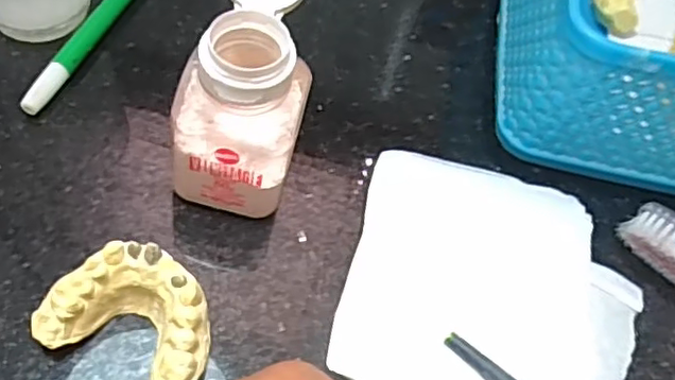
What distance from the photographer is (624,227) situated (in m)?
0.263

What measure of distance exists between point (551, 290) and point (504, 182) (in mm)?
43

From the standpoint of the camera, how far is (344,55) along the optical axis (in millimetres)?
289

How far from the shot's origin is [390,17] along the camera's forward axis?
1.010ft

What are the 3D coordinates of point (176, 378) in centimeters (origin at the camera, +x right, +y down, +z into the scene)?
(-4.9, 5.8, 18.9)

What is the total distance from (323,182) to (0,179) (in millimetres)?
123

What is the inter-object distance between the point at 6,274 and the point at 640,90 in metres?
0.222

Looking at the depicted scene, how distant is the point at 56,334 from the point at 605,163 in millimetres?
210

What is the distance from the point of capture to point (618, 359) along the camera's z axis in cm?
23.5

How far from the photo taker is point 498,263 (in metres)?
0.244

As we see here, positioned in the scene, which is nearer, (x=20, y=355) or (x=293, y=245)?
(x=20, y=355)

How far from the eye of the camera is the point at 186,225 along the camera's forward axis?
23.2cm

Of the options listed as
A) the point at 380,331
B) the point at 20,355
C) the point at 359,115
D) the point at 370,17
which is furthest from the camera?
the point at 370,17

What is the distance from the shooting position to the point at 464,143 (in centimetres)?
27.7

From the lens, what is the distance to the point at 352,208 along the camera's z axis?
0.818 feet

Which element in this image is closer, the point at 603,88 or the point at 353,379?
the point at 353,379

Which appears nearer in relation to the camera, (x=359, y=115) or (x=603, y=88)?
(x=603, y=88)

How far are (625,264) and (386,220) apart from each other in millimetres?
88

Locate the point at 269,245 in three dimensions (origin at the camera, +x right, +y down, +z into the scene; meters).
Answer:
(-0.026, 0.020, 0.235)

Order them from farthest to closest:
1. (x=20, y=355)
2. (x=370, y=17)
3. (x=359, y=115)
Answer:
(x=370, y=17) > (x=359, y=115) > (x=20, y=355)

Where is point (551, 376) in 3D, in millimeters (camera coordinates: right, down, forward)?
(67, 61, 226)

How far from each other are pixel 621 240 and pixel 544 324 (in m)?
0.051

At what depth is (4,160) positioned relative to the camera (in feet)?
0.754
